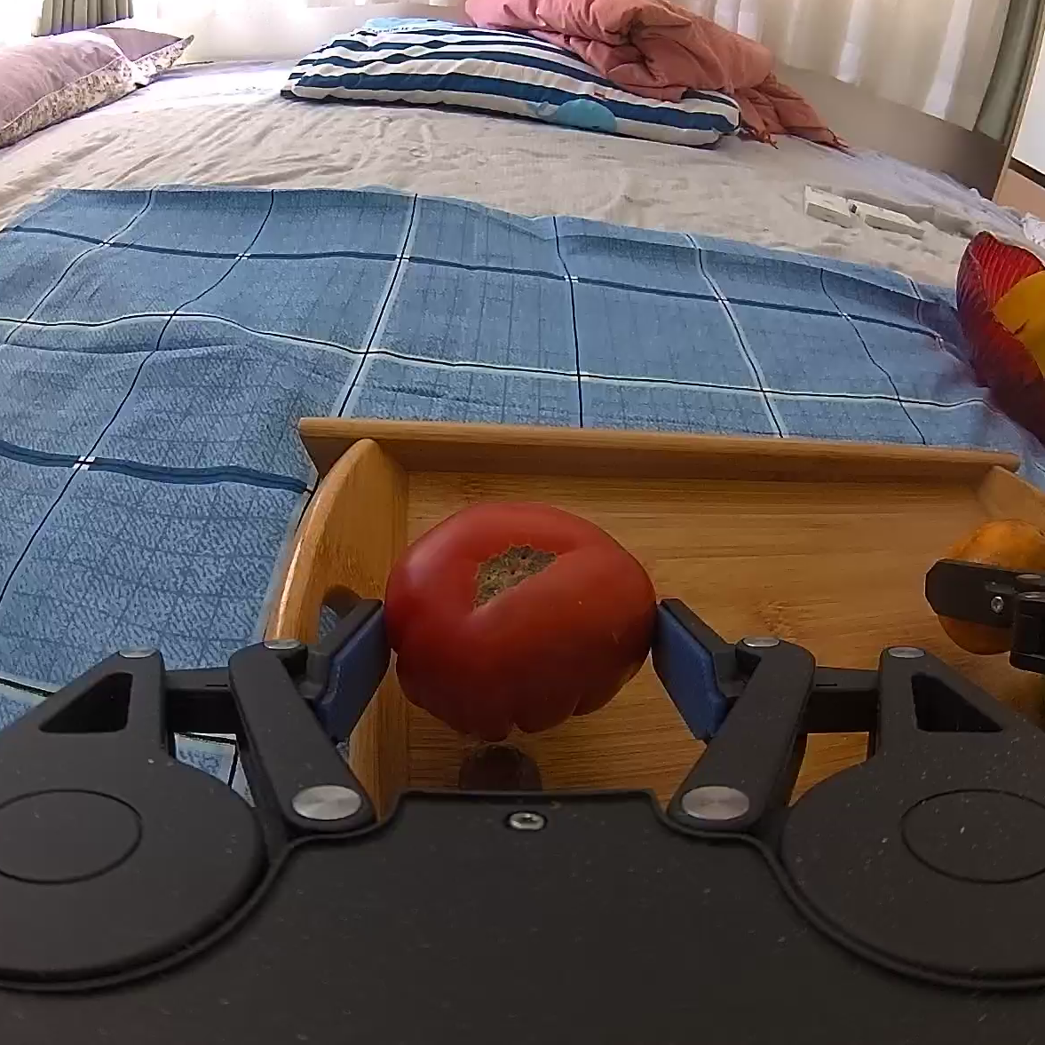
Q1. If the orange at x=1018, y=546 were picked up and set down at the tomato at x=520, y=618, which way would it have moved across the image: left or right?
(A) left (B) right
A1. (A) left

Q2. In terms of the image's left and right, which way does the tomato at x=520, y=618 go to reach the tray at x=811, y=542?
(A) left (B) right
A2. (B) right

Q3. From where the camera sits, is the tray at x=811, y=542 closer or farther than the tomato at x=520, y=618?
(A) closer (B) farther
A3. (B) farther

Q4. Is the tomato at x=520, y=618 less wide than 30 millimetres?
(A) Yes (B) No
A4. (B) No

